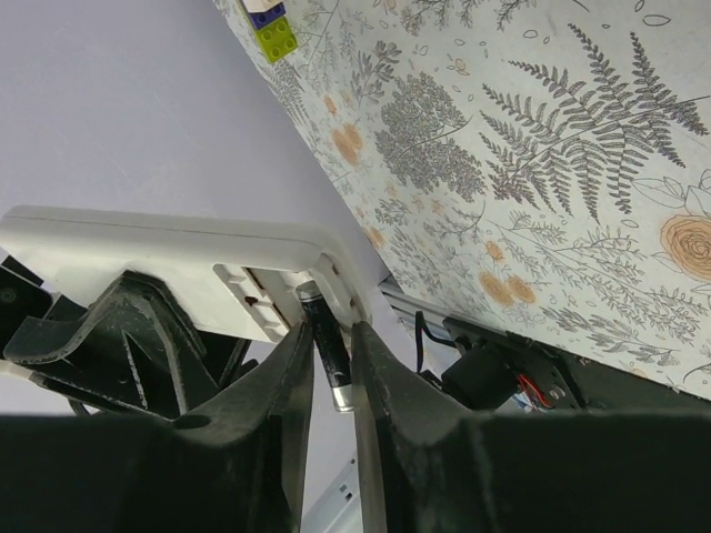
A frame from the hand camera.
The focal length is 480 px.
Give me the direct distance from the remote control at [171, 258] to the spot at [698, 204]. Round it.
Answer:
9 inches.
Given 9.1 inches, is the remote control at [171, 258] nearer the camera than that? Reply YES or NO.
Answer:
YES.
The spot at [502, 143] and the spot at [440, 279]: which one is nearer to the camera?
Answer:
The spot at [502, 143].
